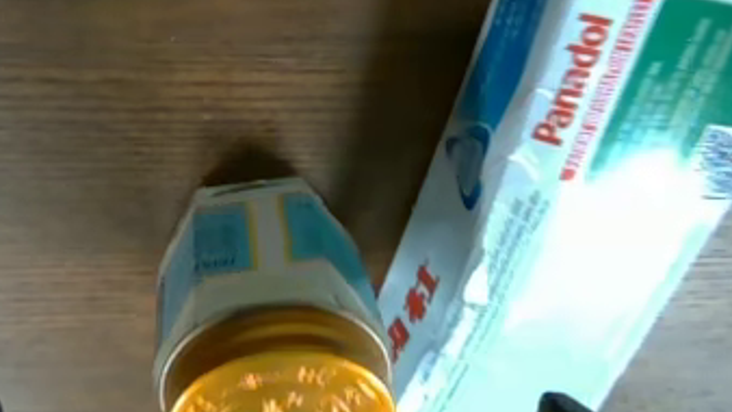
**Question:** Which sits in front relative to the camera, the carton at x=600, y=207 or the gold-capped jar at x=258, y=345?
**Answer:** The gold-capped jar.

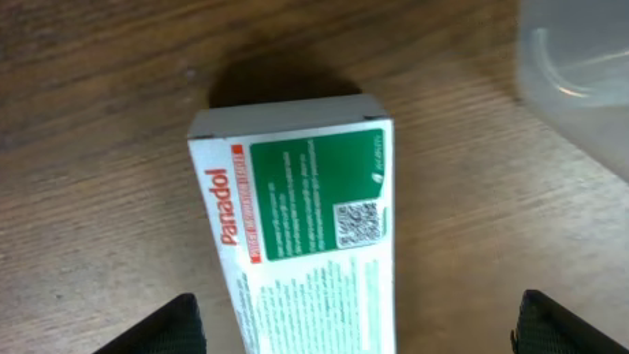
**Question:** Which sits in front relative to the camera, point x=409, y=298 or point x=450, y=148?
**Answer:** Point x=450, y=148.

